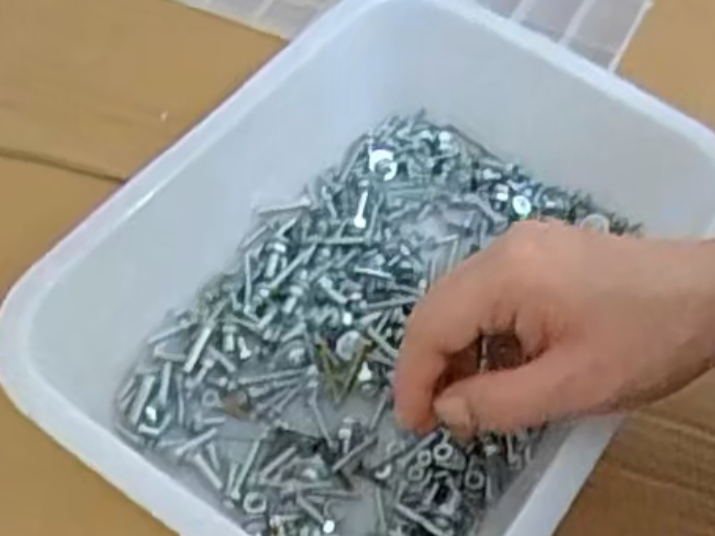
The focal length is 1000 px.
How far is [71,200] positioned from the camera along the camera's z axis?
1.588 feet

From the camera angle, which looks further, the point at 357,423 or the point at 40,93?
the point at 40,93

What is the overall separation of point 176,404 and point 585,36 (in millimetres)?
342

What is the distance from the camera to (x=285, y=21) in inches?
22.63

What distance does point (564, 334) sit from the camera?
1.145ft

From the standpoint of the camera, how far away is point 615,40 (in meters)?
0.601

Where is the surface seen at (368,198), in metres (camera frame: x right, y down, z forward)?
(0.005, -0.034, 0.492)

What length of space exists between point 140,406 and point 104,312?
42mm

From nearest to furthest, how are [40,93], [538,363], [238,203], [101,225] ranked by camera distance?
[538,363], [101,225], [238,203], [40,93]

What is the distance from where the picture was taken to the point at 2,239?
0.473 meters

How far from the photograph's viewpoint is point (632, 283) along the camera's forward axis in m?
0.348

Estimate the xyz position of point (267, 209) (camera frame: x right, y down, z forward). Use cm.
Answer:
(-4.3, -2.8, 47.5)

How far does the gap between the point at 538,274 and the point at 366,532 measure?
0.421 ft

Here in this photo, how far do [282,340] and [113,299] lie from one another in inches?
2.96

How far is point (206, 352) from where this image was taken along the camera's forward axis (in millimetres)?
431

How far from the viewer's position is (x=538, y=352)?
357 millimetres

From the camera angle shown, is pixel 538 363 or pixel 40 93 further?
pixel 40 93

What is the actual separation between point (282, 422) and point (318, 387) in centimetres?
2.3

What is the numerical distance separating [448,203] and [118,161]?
0.168m

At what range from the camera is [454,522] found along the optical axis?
1.293 ft

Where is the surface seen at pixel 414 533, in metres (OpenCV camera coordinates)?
(0.022, 0.104, 0.390)

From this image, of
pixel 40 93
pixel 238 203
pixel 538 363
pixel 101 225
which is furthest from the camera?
pixel 40 93

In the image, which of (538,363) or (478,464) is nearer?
(538,363)
